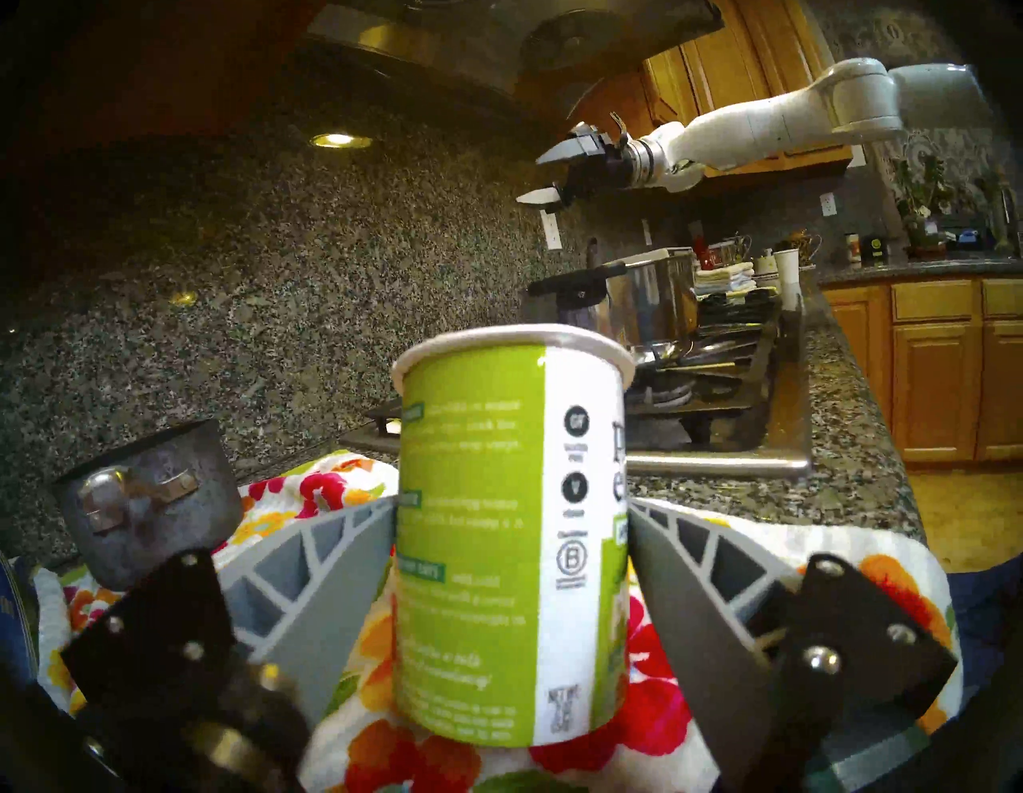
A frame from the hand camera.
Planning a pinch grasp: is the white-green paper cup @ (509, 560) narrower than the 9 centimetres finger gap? Yes
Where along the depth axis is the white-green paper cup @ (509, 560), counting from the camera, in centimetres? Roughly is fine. That's 8 centimetres.
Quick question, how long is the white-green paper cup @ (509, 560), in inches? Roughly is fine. That's around 4 inches.
